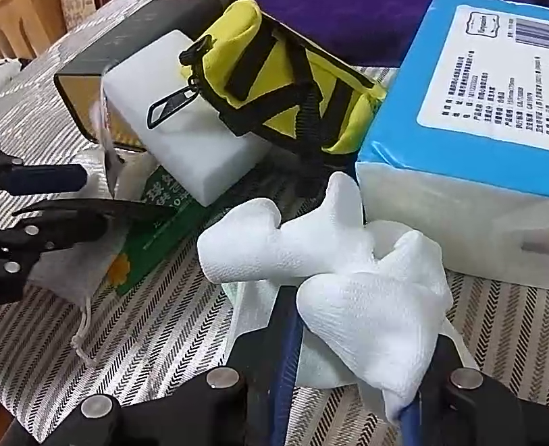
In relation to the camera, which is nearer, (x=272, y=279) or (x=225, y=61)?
(x=272, y=279)

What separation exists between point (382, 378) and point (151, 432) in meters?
0.048

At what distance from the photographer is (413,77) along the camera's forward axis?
0.511ft

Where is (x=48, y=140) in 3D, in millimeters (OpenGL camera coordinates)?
(-199, 66, -318)

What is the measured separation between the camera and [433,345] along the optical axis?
0.084m

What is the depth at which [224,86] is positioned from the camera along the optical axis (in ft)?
0.542

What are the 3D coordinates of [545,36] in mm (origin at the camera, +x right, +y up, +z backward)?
(131, 92, -157)

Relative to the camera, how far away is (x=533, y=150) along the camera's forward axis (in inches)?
4.60

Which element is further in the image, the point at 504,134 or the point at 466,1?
the point at 466,1

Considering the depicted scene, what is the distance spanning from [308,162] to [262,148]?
2.2 centimetres

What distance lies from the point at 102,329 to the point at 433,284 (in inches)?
6.24

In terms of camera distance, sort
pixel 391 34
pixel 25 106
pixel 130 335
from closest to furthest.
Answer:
pixel 130 335
pixel 391 34
pixel 25 106

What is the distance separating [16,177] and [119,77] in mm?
97

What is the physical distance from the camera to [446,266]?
0.159 meters

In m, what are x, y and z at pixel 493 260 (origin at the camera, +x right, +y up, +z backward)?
(0.083, -0.016, -0.143)

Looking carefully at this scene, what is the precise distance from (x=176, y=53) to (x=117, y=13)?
0.420 m

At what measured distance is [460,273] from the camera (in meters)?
0.160

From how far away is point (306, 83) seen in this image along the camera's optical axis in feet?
0.595

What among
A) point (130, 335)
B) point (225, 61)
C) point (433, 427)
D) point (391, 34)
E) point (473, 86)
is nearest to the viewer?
point (433, 427)

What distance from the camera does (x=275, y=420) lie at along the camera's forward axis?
0.073m

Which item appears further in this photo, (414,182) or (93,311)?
(93,311)

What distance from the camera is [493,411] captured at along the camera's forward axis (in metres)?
0.063

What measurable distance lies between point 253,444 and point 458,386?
0.041 meters
